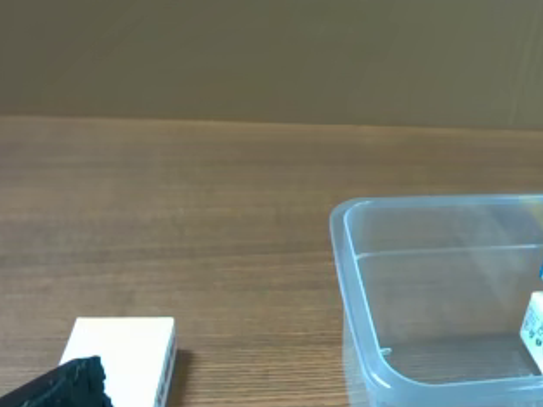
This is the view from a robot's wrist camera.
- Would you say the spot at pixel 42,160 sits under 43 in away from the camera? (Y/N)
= Y
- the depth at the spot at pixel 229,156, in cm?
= 55.1
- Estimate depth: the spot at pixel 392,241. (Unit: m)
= 0.296
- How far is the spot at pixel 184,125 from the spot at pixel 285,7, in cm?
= 16.1
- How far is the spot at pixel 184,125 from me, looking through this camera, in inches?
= 24.1
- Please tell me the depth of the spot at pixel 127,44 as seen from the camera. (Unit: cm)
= 58.2
